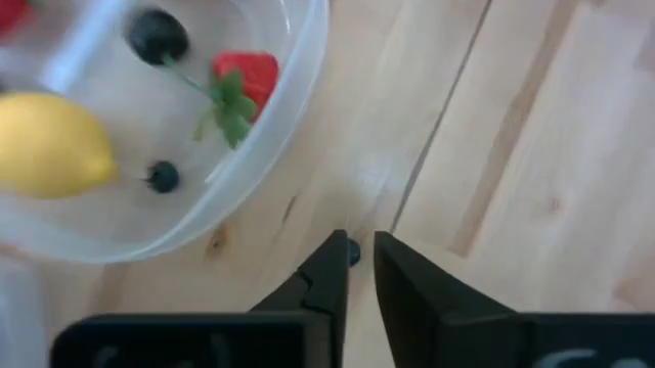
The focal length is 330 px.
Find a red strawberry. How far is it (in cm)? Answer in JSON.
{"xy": [258, 65], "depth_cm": 17.5}
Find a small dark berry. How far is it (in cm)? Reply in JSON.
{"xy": [162, 179], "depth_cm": 19.1}
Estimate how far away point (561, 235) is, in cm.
21.8
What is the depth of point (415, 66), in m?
0.181
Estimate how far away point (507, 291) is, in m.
0.216
